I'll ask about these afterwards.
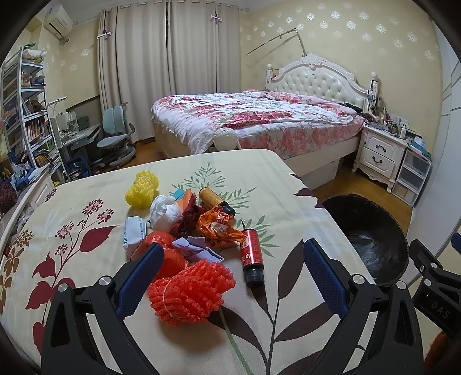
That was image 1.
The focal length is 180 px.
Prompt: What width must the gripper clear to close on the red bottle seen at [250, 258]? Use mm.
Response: about 23 millimetres

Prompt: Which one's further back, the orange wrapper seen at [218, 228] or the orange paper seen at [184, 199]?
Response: the orange paper

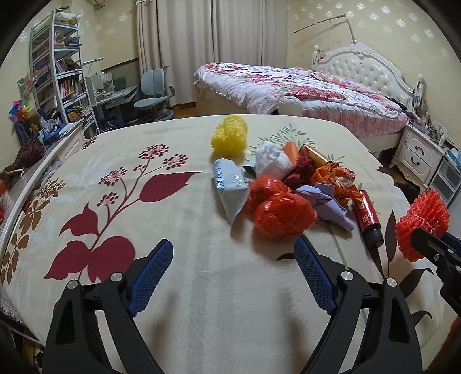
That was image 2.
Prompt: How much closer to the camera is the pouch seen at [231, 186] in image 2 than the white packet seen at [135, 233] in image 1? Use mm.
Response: 33 millimetres

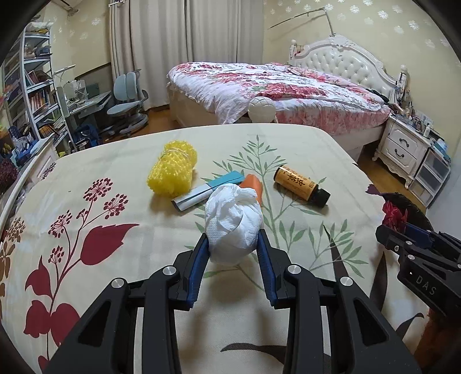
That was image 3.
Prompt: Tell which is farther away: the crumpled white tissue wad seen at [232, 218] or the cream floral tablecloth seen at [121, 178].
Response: the cream floral tablecloth

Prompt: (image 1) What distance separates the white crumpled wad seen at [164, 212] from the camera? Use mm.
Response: about 223 millimetres

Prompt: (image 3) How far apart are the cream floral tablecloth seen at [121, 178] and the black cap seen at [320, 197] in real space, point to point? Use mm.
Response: about 280 millimetres

